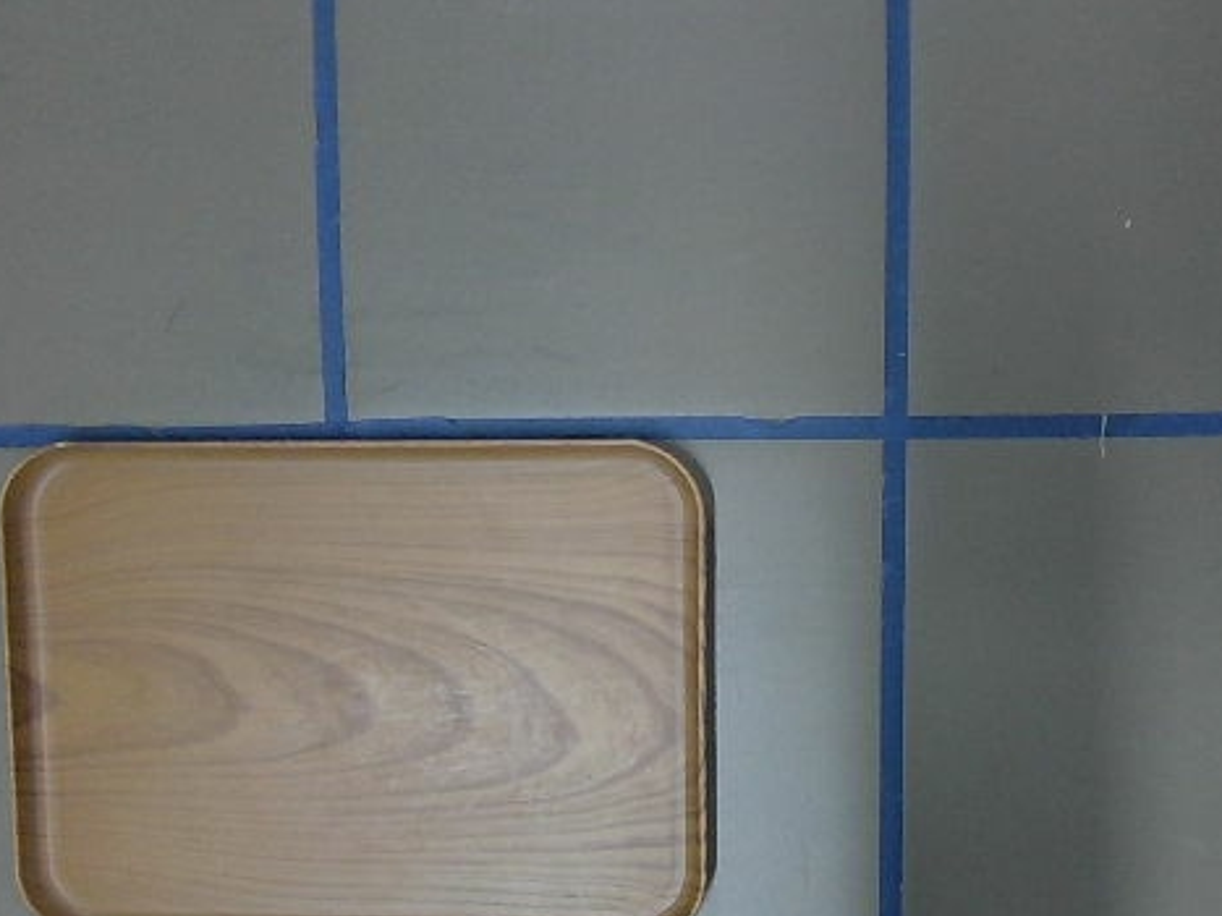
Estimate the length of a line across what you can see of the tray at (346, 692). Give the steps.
True size ≈ 31.2 cm
Edges: (11, 694), (705, 694)
Size in the image = 705 − 11 = 694 px
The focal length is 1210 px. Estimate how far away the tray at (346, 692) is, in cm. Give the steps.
Distance = focal length × true size / size in the image = 1210 × 31.2 / 694 = 54.4 cm
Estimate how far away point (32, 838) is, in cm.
54.7
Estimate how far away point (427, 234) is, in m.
0.520
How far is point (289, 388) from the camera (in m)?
0.528
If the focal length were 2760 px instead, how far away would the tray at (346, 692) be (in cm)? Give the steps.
Distance = focal length × true size / size in the image = 2760 × 31.2 / 694 = 124.1 cm
